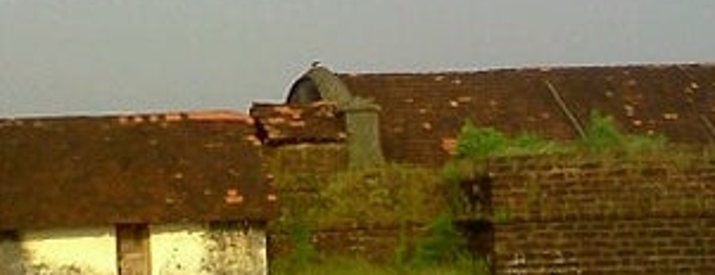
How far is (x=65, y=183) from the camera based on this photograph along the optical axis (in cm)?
1665

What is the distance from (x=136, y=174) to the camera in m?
17.0

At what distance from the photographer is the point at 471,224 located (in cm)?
1738

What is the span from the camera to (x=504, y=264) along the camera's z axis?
54.3ft

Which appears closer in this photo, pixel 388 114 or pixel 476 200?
pixel 476 200

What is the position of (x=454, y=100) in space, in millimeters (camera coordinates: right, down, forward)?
(1344, -514, 21366)

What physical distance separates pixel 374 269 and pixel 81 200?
3.43m

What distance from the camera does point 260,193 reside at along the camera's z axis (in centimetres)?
1696

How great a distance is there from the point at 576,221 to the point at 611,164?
0.73 m

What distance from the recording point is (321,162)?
60.1 feet

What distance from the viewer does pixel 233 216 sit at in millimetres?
16605

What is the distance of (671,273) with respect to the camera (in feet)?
54.4

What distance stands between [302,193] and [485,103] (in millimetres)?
4334

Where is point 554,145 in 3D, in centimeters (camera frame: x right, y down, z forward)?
(242, 10, 1912)

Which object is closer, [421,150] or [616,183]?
[616,183]

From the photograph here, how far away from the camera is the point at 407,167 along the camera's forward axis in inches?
715

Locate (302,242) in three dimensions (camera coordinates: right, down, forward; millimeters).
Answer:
(-632, 1217, 17627)

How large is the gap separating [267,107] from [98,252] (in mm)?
3267

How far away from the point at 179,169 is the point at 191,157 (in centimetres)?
27

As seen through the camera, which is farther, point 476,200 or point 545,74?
point 545,74

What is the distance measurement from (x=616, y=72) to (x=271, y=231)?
732cm
